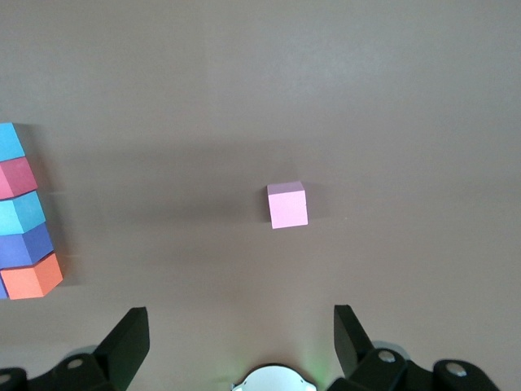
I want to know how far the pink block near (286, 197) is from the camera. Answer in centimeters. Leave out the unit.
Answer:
51.2
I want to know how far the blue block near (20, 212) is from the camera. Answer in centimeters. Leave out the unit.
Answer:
53.3
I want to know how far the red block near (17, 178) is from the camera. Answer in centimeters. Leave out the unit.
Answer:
53.1
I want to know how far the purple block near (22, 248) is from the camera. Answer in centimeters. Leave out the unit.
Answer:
54.2
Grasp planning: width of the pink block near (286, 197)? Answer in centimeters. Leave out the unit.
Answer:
6.0
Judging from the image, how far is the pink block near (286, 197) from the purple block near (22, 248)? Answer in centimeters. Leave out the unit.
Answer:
46.6
